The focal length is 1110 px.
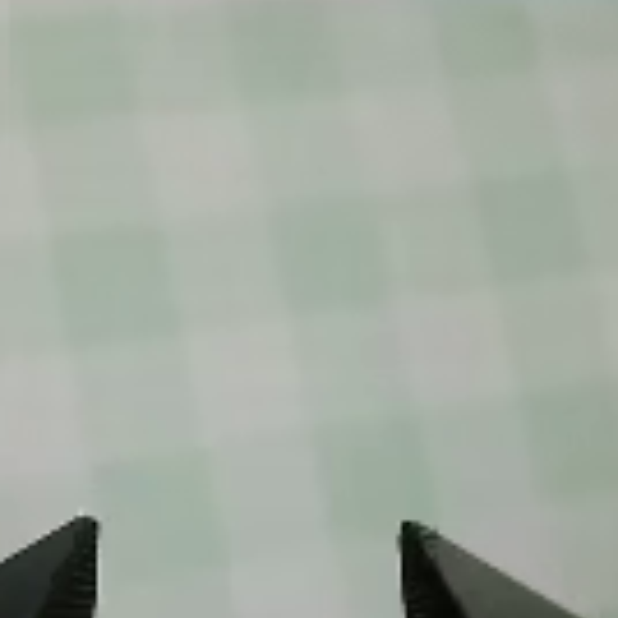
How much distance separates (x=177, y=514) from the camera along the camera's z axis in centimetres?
36.7

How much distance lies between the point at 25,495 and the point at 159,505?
1.73 inches

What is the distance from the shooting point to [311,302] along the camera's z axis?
15.53 inches

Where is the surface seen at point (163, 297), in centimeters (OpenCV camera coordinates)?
(-5.0, -0.4, 38.4)

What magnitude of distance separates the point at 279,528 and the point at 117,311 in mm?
92

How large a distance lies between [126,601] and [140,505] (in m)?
0.032

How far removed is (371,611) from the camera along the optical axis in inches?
14.60

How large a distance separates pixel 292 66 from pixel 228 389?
0.123 metres

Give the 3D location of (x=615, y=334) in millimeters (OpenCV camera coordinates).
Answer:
(113, 10, 414)

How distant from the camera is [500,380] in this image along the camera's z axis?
0.401 m

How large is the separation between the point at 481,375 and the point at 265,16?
154mm

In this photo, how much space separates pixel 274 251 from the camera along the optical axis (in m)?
0.396

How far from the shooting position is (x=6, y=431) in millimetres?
362

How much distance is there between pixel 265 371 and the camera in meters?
0.385

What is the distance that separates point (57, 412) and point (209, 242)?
0.263ft

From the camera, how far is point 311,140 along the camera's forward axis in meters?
0.409

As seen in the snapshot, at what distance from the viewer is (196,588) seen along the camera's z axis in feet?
1.186

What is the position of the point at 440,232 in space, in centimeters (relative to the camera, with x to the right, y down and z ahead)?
(4.8, -2.8, 41.1)
